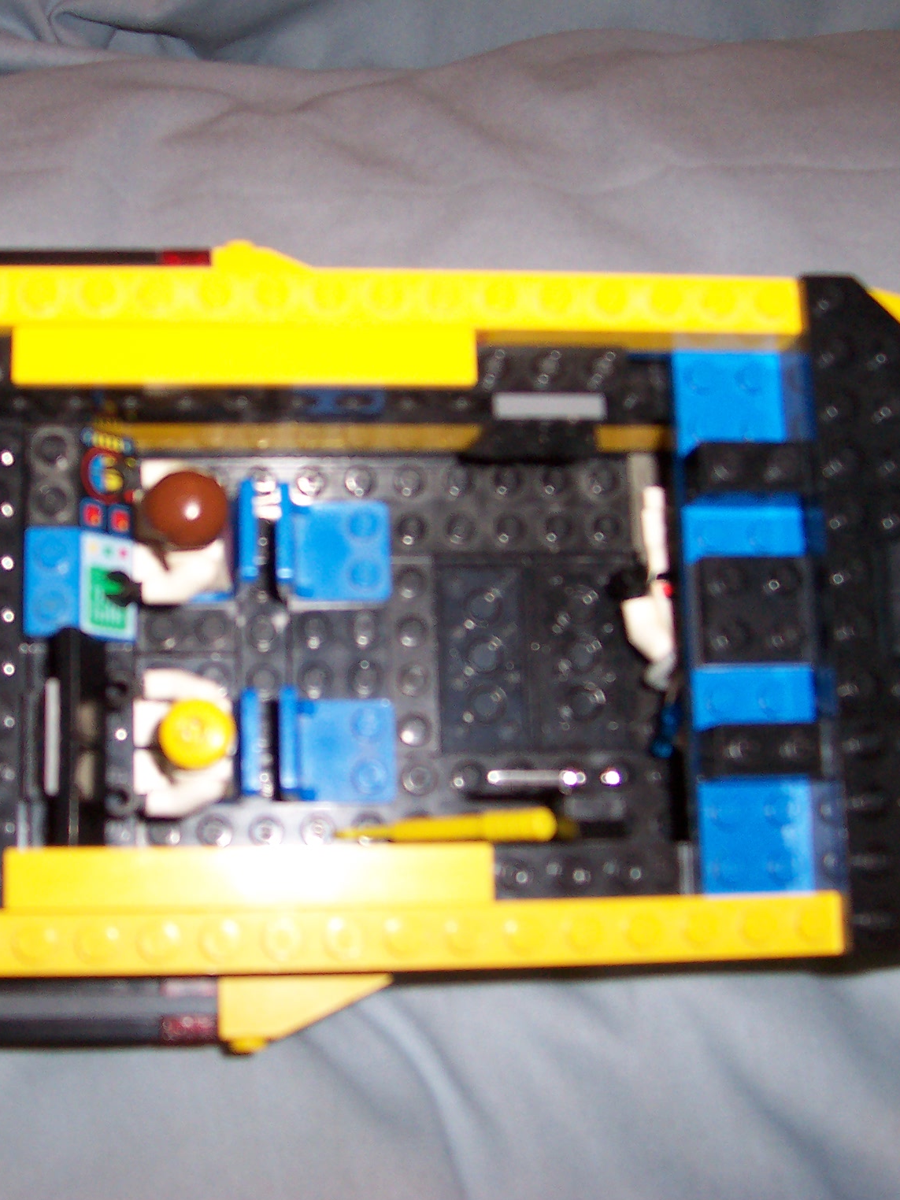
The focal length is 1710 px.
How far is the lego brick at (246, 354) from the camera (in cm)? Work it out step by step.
Endpoints: (12, 354), (477, 354)
Actual span ≈ 6.6 cm
Span in pixels = 477 − 12 = 465 px
Distance from the camera = focal length × actual span / span in pixels = 1710 × 6.6 / 465 = 24.3 cm
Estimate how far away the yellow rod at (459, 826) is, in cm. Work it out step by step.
Endpoints: (336, 831), (556, 831)
Actual span ≈ 3.4 cm
Span in pixels = 556 − 336 = 220 px
Distance from the camera = focal length × actual span / span in pixels = 1710 × 3.4 / 220 = 26.4 cm
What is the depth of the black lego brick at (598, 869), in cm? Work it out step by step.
Endpoints: (495, 871), (678, 866)
Actual span ≈ 2.6 cm
Span in pixels = √((678 − 495)² + (871 − 866)²) = 183 px
Distance from the camera = focal length × actual span / span in pixels = 1710 × 2.6 / 183 = 24.3 cm
